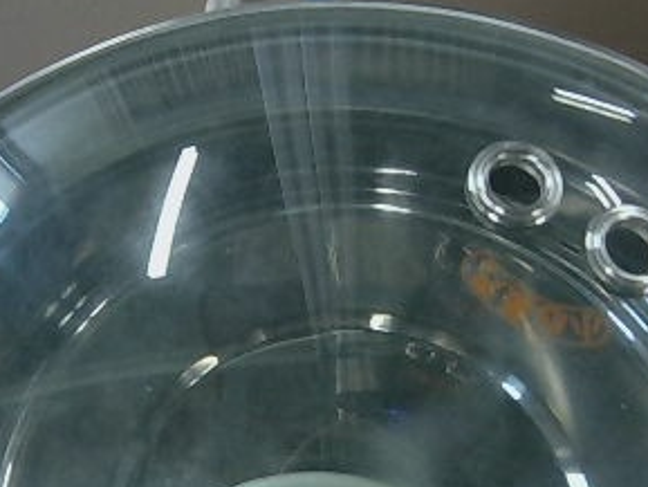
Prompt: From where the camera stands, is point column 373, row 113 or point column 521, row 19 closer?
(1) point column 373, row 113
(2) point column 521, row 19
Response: (1) point column 373, row 113

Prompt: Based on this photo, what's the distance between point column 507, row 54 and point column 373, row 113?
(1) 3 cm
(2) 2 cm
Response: (1) 3 cm

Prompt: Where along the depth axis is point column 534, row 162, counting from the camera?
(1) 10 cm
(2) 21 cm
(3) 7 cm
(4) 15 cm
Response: (2) 21 cm

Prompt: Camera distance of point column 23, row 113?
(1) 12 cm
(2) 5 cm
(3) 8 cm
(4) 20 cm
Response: (4) 20 cm

